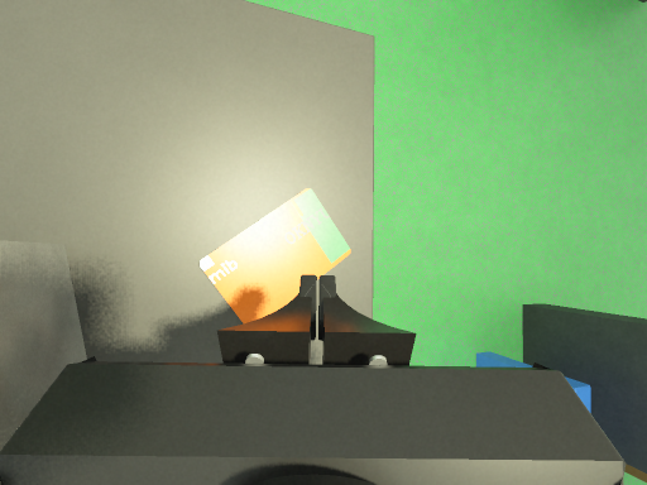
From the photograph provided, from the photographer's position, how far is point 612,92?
175.0 centimetres

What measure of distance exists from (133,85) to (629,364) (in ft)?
5.000

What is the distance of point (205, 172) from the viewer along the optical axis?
20.3 centimetres

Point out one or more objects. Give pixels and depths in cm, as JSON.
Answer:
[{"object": "card", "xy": [276, 257], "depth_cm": 21.7}]

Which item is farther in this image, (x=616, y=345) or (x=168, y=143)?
(x=616, y=345)

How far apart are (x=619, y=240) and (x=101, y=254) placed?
226.3 cm

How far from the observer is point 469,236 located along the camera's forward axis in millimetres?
1383

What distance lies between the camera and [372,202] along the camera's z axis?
24.4 cm

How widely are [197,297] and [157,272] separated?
27 millimetres

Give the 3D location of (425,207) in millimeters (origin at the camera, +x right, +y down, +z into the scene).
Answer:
(391, -134, 1307)

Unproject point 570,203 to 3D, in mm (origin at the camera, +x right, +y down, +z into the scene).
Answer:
(1172, -183, 1612)

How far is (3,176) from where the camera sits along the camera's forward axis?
0.169 metres

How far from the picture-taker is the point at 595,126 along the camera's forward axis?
1.695 metres

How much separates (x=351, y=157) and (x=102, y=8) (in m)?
0.165

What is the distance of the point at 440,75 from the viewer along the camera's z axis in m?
1.350

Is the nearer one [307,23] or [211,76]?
[211,76]

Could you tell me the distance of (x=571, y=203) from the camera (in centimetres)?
161.5

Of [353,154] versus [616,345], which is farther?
[616,345]
